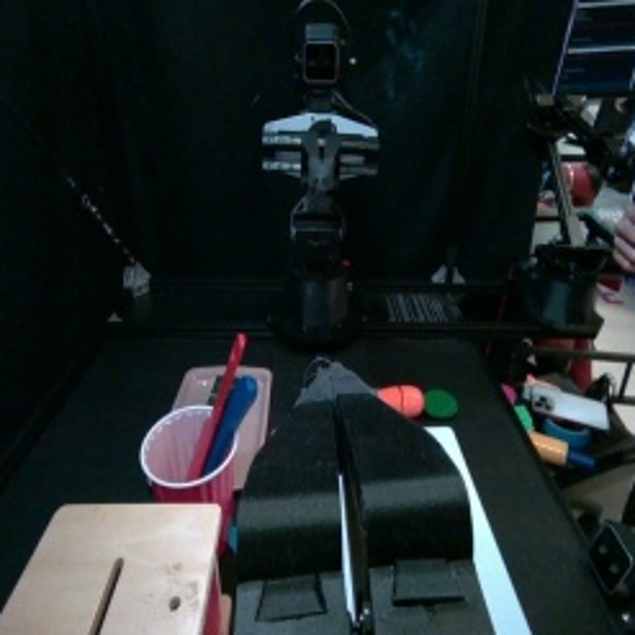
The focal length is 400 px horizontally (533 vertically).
Please compute the straight-line distance between the cup at x=183, y=448 and the spot at pixel x=276, y=278. Taking depth into account, the cup at x=183, y=448 and the spot at pixel x=276, y=278 are 52.6 centimeters apart.
If I'm looking through this camera, how far away is the spot at pixel x=186, y=425? The camera depth at the spot at pixel x=186, y=425 is 44.5 centimeters.
does the spot at pixel x=487, y=497 exceed 20 centimeters in distance from the camera
(yes/no) yes
Which is the more faraway one, the cup at x=183, y=448 or the green toy at x=443, y=399? Comparing the cup at x=183, y=448 with the green toy at x=443, y=399, the object at greater depth is the green toy.
Are the camera and the spot at pixel x=62, y=397 separated by more than 39 centimeters? (yes/no) yes
Depth of the spot at pixel x=52, y=623 from the viewer? From where the picture was taken, the spot at pixel x=52, y=623 is about 26.8 centimeters away.
How far apart are the green toy at x=443, y=399 and the spot at pixel x=435, y=209 in real space, point to point? The straight-line distance between the green toy at x=443, y=399 and the spot at pixel x=435, y=209 is 40.3 centimeters.
At what distance from the camera does the spot at pixel x=1, y=170 appear? The spot at pixel x=1, y=170 lies at roughly 56.3 centimeters from the camera.
